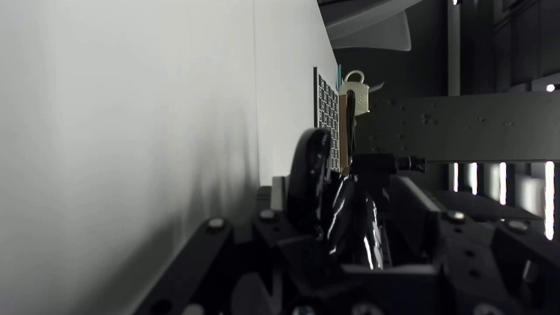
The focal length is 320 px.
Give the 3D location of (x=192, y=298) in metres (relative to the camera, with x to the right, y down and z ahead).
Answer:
(-0.023, 0.036, 0.083)

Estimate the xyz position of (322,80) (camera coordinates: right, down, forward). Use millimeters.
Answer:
(79, -142, 590)

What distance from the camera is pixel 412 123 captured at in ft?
11.808

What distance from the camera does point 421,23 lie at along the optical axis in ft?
17.222

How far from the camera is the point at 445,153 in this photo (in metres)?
3.494

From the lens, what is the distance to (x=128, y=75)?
0.111 m

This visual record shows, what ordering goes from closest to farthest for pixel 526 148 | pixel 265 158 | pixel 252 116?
pixel 252 116
pixel 265 158
pixel 526 148

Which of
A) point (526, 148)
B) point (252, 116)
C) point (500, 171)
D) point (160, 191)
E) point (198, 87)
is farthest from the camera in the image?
point (500, 171)

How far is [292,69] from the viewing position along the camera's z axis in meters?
0.365

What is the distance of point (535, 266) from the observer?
4.56 inches

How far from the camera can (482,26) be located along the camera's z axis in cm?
513.6

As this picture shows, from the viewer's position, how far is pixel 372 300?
7.5cm

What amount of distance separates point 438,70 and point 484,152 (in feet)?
7.387

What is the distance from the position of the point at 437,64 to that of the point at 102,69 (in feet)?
19.264

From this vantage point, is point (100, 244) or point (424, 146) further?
point (424, 146)

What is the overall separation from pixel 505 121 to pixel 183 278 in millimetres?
4059

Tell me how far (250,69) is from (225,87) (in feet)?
0.162

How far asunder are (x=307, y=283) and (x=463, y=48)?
6.183 meters

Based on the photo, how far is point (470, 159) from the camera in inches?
135.04

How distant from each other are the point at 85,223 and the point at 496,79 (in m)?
6.184

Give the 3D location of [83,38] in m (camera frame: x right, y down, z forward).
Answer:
(-0.057, -0.035, 0.093)

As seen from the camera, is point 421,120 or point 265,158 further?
point 421,120

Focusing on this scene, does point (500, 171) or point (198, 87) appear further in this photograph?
point (500, 171)
